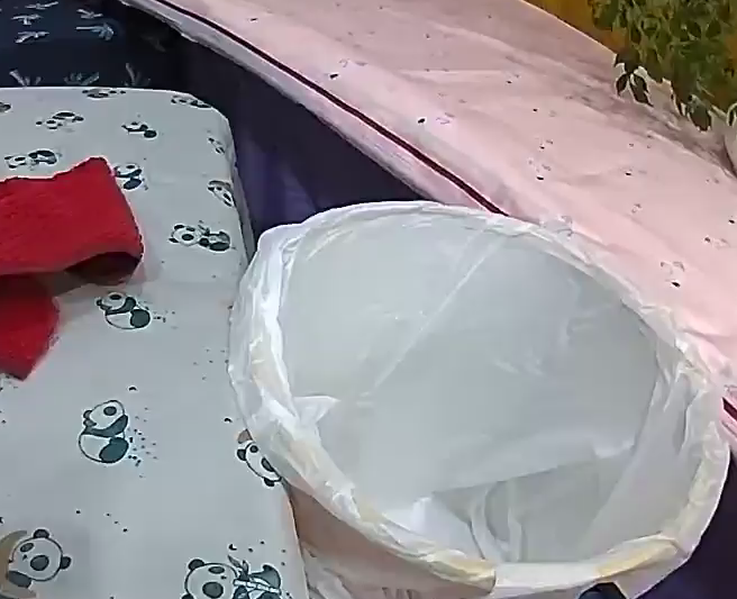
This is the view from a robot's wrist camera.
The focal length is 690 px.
Checking: how far is the point at (611, 81) from my camera right now (millimetres)? Roughly is fine. Just the number. 851
Give the 3D distance separating the point at (81, 251) and the point at (635, 128). (in millimetres) Roughly is fine. Just the number. 600
How far from the camera would you say the point at (81, 251) is (millimetres)? Roughly is fine. Just the number. 308
I'm trying to figure out how much farther back the point at (635, 128) is than the point at (709, 468). Any idea (millimetres)? Roughly is fine. Just the number. 402
distance from the point at (385, 226) to the point at (611, 81) (millimetres)? Roughly is fine. Just the number. 592
What is the distance between the camera and the point at (96, 420) (millimetres)? Roughly is fine. Just the number. 271
Report the depth value at the point at (28, 110). (in millimetres) Roughly is fine. Just the number. 500
Depth estimate for the point at (385, 226), please. (in millimetres) Roughly is fine. Just the number. 413
